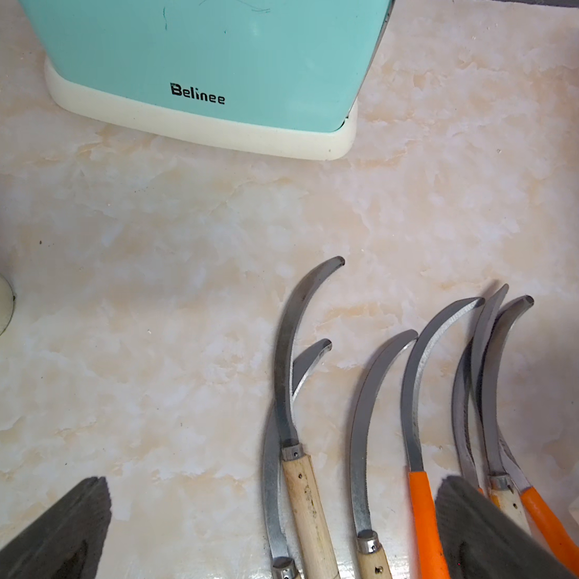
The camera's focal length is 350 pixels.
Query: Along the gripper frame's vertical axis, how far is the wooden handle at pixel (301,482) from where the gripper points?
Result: Shift 14.0 centimetres down.
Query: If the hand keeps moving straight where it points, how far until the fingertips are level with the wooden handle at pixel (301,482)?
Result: 11.1 centimetres along the approach axis.
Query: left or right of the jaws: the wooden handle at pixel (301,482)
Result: Right, as far as I can tell.
